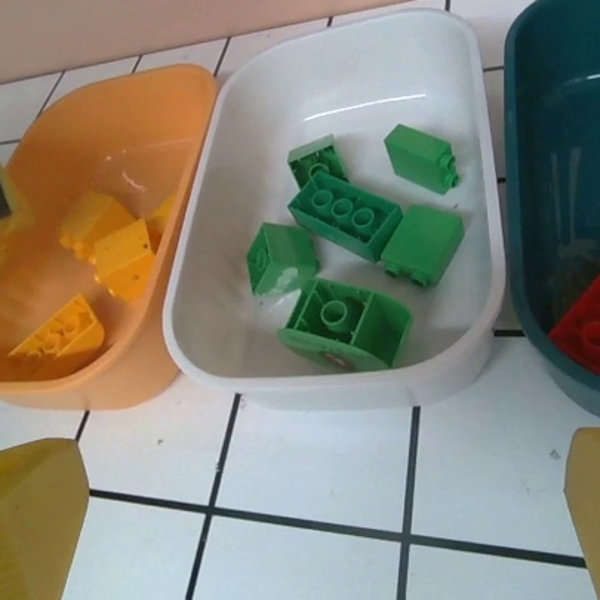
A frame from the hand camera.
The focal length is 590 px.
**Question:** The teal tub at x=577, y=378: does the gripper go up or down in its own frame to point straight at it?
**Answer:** down

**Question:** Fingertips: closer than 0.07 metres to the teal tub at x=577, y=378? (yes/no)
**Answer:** no

